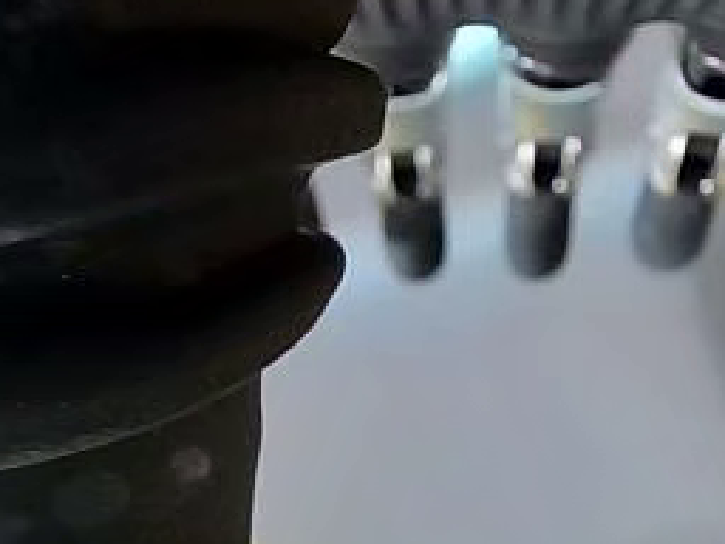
[request] Which sits closer to the camera, the spot at pixel 278,21 or the spot at pixel 564,15, in this frame?
[reply] The spot at pixel 278,21.
[request] Find the depth of the spot at pixel 244,72. [mm]
[reply] Approximately 54 mm.
[request] How far away does the spot at pixel 312,247 sit from the point where this was shot in mm?
[reply] Approximately 67 mm.
[request] Say the depth of the spot at pixel 287,35. [mm]
[reply] Approximately 57 mm.
